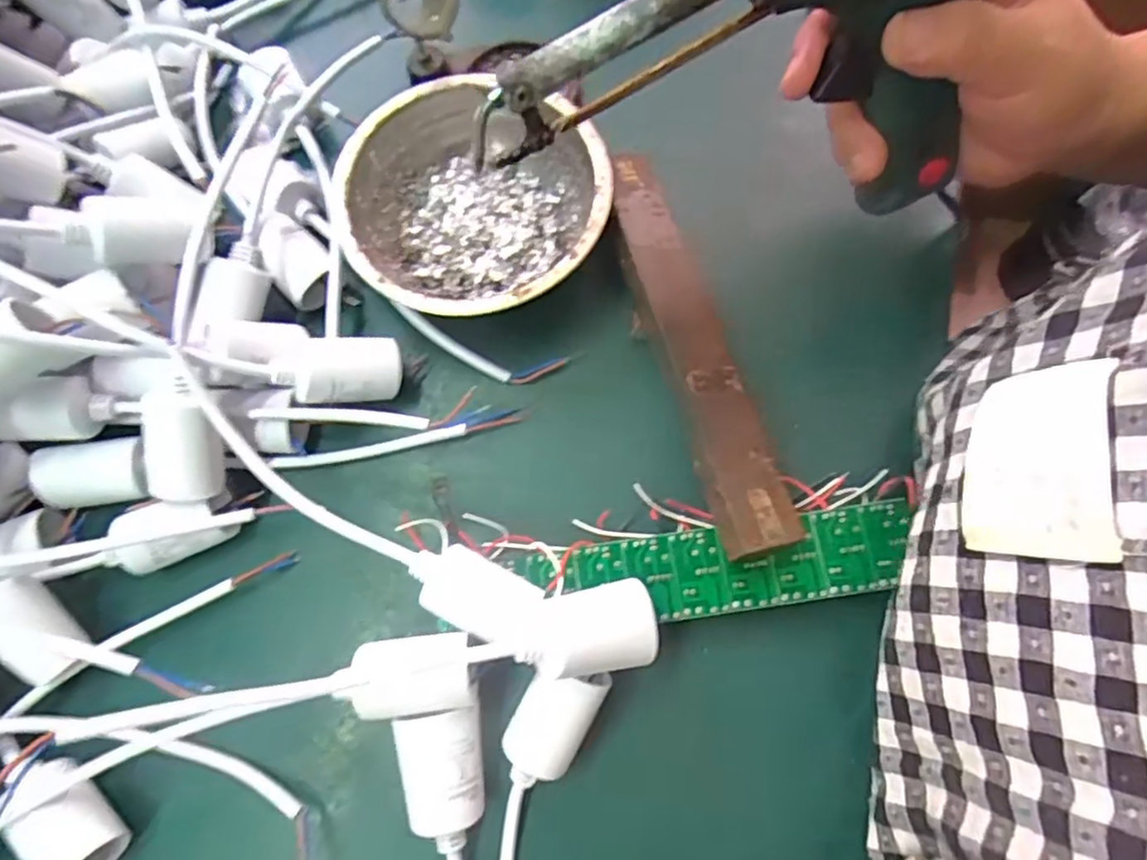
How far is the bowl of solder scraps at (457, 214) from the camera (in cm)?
32.3
